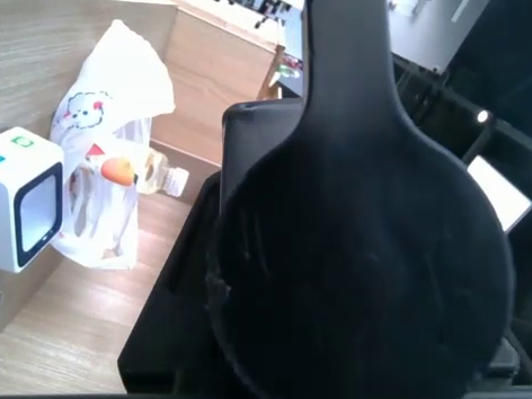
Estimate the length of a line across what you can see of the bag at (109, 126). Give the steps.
Real span ~ 35.9 cm
Endpoints: (77, 262), (133, 32)
Span in pixels = sqrt((133 - 77)**2 + (262 - 32)**2) = 237 px
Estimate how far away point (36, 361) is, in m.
0.50
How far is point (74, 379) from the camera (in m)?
0.51
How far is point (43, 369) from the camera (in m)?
0.50
